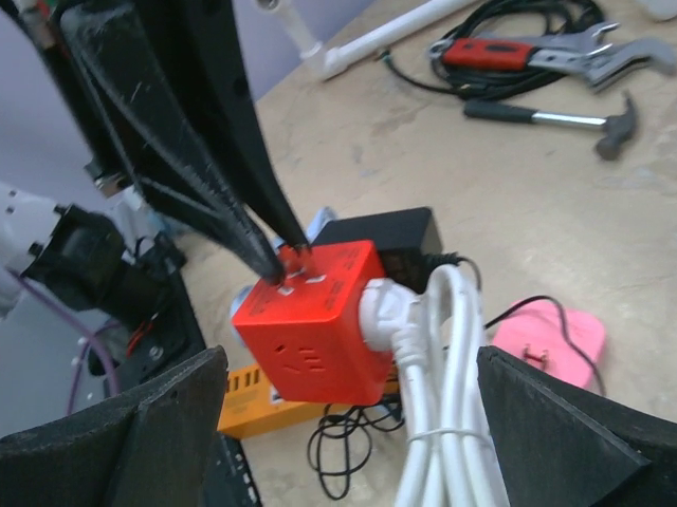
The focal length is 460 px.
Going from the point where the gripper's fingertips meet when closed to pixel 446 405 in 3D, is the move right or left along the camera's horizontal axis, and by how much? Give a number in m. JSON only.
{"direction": "right", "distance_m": 0.035}

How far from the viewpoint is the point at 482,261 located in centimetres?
37.3

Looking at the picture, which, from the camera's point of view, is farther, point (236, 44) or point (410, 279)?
point (410, 279)

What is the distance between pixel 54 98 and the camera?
0.652m

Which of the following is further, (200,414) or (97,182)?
(97,182)

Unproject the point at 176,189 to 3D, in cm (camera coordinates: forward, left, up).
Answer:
(21.0, 7.3, 2.9)

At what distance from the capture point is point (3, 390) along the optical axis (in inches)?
24.75

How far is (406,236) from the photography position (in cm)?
24.1

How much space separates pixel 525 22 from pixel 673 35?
0.157 m

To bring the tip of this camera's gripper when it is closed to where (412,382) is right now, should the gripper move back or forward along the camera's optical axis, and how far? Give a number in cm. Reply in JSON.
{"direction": "forward", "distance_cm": 3.1}

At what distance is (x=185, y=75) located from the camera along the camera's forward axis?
18.8 cm

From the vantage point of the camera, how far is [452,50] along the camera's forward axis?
50.7cm

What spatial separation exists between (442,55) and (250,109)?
15.22 inches

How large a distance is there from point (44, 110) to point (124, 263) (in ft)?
1.010

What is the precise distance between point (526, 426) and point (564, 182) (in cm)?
34.2

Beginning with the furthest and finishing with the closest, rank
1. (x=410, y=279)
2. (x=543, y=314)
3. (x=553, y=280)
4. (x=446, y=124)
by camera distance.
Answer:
(x=446, y=124)
(x=553, y=280)
(x=543, y=314)
(x=410, y=279)

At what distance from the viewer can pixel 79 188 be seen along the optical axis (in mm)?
734

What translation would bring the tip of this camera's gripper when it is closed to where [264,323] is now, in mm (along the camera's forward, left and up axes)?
(57, 37, -3)

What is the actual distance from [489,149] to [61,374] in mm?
568

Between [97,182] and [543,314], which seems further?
[543,314]

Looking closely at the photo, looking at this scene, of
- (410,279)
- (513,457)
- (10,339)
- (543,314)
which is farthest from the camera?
(10,339)

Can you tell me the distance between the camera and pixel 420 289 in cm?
23.9

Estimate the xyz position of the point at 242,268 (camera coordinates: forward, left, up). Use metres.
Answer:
(0.525, 0.107, -0.018)

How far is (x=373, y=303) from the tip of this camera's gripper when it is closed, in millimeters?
61

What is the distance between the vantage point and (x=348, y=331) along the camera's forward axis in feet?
0.649

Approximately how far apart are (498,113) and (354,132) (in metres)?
0.180

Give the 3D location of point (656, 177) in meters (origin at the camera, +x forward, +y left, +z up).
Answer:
(0.336, -0.241, 0.057)
